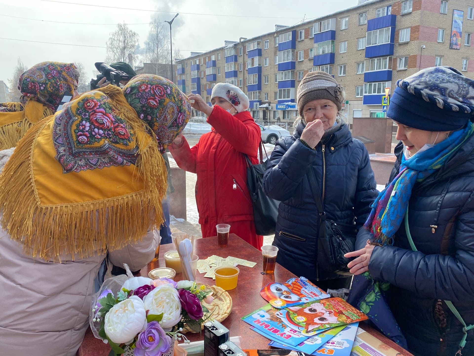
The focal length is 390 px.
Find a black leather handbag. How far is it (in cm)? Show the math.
Location: (331, 236)
Edges: (311, 168), (343, 274)
Size in pixels = √((343 − 311)² + (274 − 168)²) = 111 px
Physical size ≈ 54.3 cm
Depth = focal length × physical size / size in pixels = 390 × 54.3 / 111 = 190.8 cm
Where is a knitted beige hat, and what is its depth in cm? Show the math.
Location: (318, 89)
Edges: (296, 92), (343, 87)
Size in pixels = √((343 − 296)² + (92 − 87)²) = 47 px
Physical size ≈ 24.4 cm
Depth = focal length × physical size / size in pixels = 390 × 24.4 / 47 = 202.5 cm
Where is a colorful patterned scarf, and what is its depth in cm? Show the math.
Location: (159, 106)
Edges: (136, 76), (179, 133)
Size in pixels = √((179 − 136)² + (133 − 76)²) = 71 px
Physical size ≈ 25.1 cm
Depth = focal length × physical size / size in pixels = 390 × 25.1 / 71 = 137.9 cm
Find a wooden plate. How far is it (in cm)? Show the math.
Location: (216, 305)
Edges: (183, 333), (226, 292)
Size in pixels = √((226 − 183)² + (333 − 292)²) = 59 px
Physical size ≈ 22.7 cm
Depth = focal length × physical size / size in pixels = 390 × 22.7 / 59 = 150.1 cm
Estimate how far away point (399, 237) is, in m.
1.54
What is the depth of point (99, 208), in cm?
123.5
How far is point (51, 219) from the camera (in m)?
1.20
